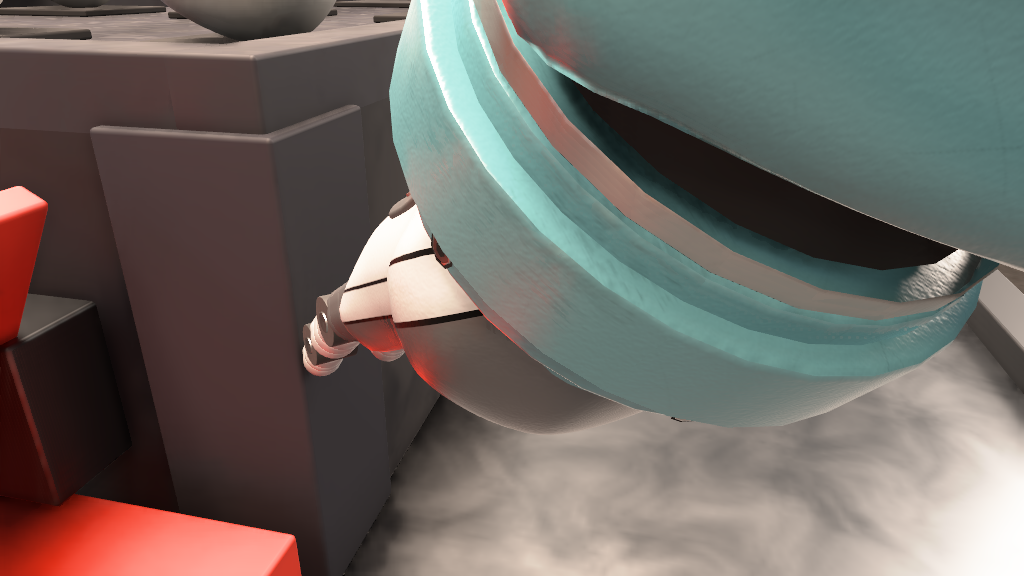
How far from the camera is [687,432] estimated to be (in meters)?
0.417

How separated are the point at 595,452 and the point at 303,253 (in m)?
0.220

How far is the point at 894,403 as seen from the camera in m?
0.447

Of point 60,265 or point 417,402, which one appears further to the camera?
point 417,402

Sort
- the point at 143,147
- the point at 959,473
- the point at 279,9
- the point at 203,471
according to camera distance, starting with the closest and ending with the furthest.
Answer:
the point at 143,147, the point at 203,471, the point at 279,9, the point at 959,473

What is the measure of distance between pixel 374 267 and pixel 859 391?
9.0 centimetres

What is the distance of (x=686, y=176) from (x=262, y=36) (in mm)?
374

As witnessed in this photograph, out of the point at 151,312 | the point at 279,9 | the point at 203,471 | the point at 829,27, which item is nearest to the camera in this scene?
the point at 829,27

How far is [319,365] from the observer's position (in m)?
0.246

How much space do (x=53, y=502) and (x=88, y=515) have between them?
0.015 m

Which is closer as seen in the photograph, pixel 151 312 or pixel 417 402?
pixel 151 312

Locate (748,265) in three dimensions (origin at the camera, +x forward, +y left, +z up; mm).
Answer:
(50, -17, 2)

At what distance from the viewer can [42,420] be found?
0.842ft

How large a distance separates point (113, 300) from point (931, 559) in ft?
1.237

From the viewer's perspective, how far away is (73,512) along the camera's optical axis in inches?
10.48

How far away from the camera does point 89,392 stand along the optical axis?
10.90 inches

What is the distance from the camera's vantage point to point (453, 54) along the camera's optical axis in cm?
5.9

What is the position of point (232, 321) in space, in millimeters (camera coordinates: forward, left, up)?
(257, 103, -12)

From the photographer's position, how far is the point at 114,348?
0.928 ft

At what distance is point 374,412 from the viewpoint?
13.06 inches

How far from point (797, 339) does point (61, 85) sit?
0.873 ft

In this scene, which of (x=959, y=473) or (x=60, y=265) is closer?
(x=60, y=265)

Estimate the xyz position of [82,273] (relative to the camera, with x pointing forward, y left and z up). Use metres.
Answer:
(0.271, 0.167, 0.006)
